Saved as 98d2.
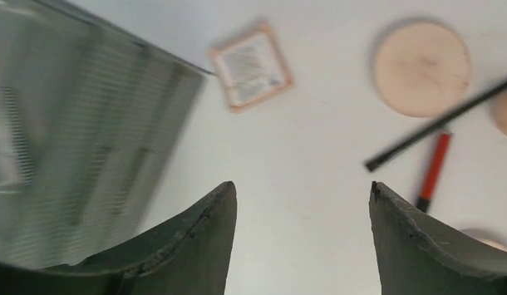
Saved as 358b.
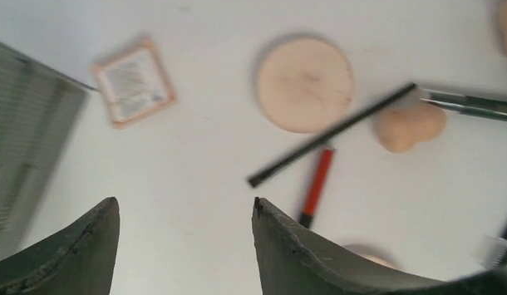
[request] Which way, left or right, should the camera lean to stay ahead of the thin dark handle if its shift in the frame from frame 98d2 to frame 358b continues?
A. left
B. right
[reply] A.
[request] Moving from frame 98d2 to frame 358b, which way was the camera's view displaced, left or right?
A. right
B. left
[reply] A.
